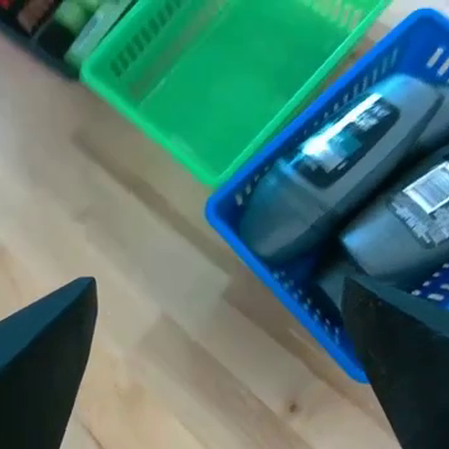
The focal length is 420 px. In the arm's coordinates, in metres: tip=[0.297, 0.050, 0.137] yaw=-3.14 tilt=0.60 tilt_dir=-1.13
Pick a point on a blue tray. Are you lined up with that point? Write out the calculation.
Blue tray: pixel (293, 305)
Spot straight below the gripper: (277, 305)
Offset right in the image: about 0.012 m
Offset up in the image: about 0.000 m
Image right, in the arm's axes = (cos(yaw), sin(yaw)) = (cos(-3.14), sin(-3.14)) = (-1.000, -0.002)
Image up, in the arm's axes = (-sin(yaw), cos(yaw)) = (0.002, -1.000)
Move = offset right * image right + offset up * image up = 0.012 * (-1.000, -0.002) + 0.000 * (0.002, -1.000) = (-0.012, 0.000) m
Target = tip + move = (0.297, 0.050) + (-0.012, 0.000) = (0.285, 0.050) m
Distance to move = sqrt((-0.012)^2 + 0.000^2) = 0.012 m
Lined up (within 0.02 m)? 0.012 < 0.02, so yes
